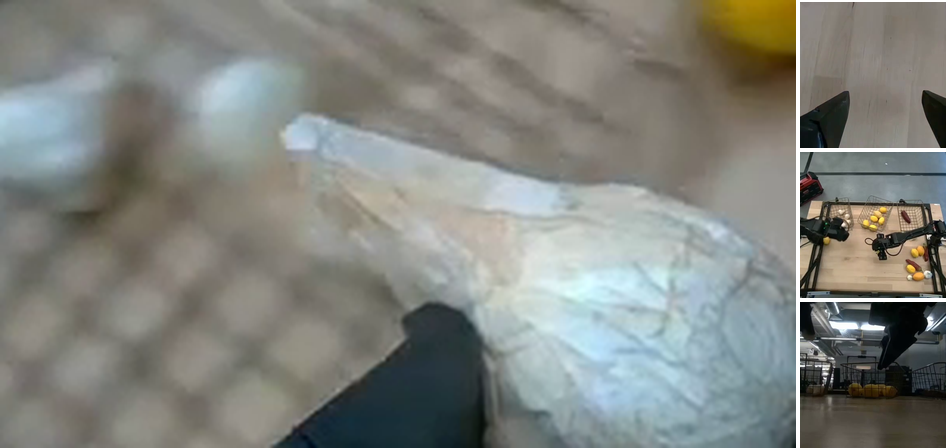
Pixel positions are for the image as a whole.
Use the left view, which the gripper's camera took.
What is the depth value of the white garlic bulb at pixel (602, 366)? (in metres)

0.092 m

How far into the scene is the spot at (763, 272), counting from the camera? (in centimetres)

9.6 cm

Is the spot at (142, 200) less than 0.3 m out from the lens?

no

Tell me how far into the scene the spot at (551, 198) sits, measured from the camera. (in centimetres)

10.8 cm

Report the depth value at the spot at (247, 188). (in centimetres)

36.5 cm

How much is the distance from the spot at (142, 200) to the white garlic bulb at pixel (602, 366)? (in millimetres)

304 mm

